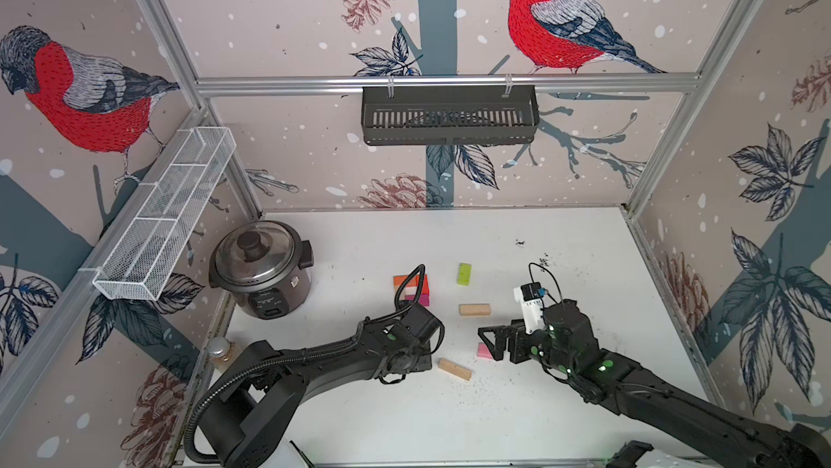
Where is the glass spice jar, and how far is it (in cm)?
(218, 346), 84.0 cm
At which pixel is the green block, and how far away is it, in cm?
(464, 270), 109.0 cm
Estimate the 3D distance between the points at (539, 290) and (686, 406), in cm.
28.0
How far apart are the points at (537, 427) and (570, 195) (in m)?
0.713
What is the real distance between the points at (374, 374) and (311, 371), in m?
0.144
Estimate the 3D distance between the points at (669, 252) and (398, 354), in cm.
85.8
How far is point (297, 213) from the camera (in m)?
1.243
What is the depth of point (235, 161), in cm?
112.2
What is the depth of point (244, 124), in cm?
105.7
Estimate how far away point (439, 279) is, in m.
1.072
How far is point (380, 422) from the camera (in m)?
0.842
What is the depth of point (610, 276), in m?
1.084
